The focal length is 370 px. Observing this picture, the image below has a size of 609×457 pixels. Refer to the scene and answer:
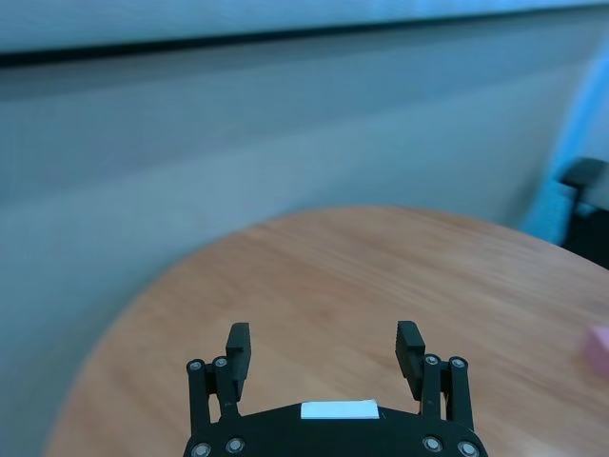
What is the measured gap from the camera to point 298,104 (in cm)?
49.7

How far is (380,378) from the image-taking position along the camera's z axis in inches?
12.84

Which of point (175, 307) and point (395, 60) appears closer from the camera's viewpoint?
point (175, 307)

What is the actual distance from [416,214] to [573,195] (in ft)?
2.854

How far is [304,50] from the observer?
46.6cm

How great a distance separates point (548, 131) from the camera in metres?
1.063

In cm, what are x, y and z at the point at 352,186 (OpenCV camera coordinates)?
(9.0, -7.9, 64.2)

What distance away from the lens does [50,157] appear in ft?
1.154

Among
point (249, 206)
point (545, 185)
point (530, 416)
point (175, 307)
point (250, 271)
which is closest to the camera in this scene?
point (530, 416)

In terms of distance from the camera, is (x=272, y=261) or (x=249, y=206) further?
(x=249, y=206)

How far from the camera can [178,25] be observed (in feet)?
1.147

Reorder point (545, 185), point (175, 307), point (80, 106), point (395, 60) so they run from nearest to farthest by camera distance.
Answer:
point (80, 106) → point (175, 307) → point (395, 60) → point (545, 185)

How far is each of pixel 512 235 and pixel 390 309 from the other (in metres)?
0.235

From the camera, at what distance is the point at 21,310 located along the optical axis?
1.306 ft

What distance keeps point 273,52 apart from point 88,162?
0.241m

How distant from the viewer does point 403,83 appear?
1.980 ft

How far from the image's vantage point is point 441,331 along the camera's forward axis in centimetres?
36.8

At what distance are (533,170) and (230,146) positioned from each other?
104.1cm

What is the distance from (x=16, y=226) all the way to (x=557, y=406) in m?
0.510

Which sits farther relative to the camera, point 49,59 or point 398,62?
point 398,62

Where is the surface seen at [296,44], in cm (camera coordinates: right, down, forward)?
(-0.5, -23.0, 45.5)

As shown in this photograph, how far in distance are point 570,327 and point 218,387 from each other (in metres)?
0.384

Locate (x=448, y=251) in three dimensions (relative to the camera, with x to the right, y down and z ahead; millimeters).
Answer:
(190, 25, 477)
